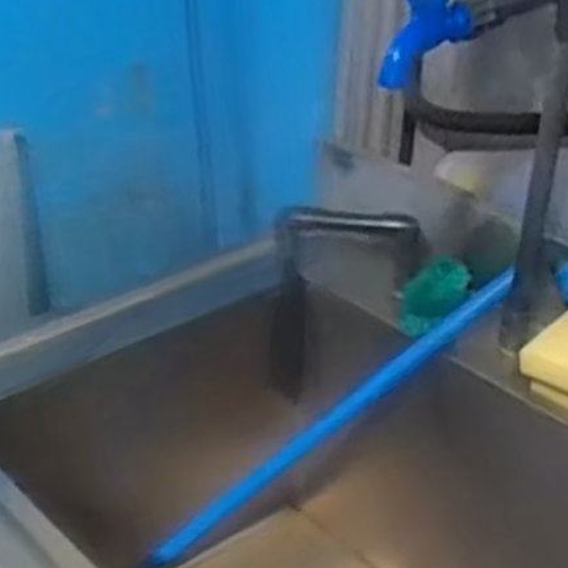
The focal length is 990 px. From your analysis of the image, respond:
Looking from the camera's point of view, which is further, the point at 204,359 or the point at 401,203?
the point at 204,359

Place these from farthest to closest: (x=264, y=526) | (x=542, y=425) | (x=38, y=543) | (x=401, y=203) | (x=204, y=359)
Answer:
(x=264, y=526) > (x=204, y=359) > (x=401, y=203) > (x=542, y=425) > (x=38, y=543)

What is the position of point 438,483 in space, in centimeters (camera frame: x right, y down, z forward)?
(17.0, 21.9, 108.4)

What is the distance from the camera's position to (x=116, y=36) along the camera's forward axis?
115.4cm

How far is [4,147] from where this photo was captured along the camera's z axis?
111.3 centimetres

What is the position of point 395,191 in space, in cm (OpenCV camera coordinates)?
(11.7, -9.7, 107.7)

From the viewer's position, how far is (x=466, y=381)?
101.9 centimetres

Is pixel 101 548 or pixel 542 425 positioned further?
pixel 101 548

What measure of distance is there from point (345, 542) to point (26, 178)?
1.967 ft

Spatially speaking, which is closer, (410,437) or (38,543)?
(38,543)

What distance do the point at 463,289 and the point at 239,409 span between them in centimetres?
33.1

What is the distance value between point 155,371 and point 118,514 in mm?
182

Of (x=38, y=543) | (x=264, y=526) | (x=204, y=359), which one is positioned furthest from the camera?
(x=264, y=526)

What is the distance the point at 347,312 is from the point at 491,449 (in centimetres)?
20.6

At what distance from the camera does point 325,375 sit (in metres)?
1.153

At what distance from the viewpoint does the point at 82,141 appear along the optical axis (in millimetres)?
1192

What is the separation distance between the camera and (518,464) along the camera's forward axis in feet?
3.257

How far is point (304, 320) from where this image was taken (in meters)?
1.102

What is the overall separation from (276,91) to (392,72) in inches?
22.06

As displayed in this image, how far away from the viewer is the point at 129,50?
1.160 m

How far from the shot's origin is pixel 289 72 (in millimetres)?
1230

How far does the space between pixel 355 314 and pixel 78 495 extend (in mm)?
411

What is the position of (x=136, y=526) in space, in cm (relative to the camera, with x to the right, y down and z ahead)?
(-18.0, 29.4, 117.9)
